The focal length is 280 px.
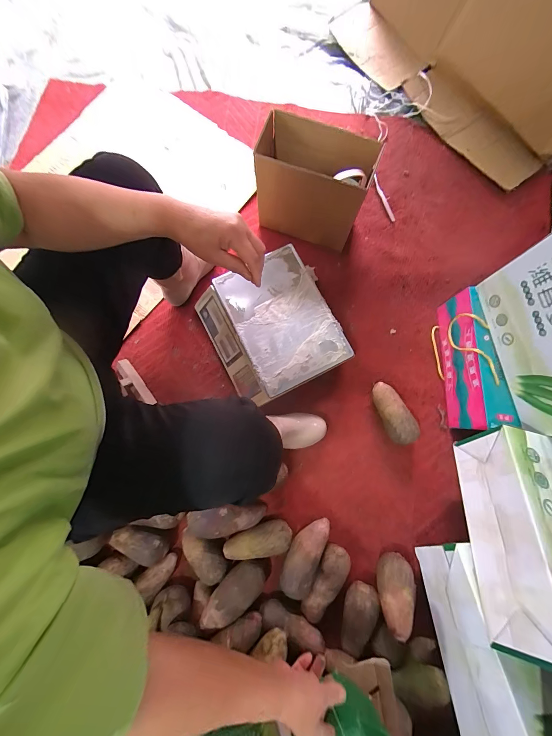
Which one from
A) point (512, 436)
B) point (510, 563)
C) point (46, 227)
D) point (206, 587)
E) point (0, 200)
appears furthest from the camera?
point (206, 587)

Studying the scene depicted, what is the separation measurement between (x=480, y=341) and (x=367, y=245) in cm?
40.6

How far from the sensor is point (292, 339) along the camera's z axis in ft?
2.219

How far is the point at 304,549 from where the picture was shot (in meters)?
0.630

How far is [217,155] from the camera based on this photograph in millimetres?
917

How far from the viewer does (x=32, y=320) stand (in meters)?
0.282

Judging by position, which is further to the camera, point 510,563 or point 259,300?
point 259,300

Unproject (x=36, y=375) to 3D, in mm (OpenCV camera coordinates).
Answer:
(-216, 6, 250)

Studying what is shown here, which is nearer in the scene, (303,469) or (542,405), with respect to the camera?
(542,405)

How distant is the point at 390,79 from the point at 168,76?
0.771 metres

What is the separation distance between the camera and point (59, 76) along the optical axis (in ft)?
3.354

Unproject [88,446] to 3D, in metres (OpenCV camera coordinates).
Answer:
(-0.199, 0.083, 0.295)

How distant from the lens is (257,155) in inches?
24.10

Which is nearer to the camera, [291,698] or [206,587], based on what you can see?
[291,698]

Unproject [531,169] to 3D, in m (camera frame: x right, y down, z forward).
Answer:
(0.767, -0.598, 0.835)

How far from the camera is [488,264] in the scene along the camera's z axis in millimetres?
785

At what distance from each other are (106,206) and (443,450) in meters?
0.845

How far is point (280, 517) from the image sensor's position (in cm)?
69.9

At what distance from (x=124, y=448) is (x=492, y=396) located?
2.390 feet

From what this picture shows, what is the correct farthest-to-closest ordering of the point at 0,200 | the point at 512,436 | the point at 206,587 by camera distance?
the point at 206,587 → the point at 512,436 → the point at 0,200

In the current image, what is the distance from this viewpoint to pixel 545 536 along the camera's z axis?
44.4 cm

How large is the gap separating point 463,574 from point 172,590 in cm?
61.6

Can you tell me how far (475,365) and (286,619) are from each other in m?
0.710
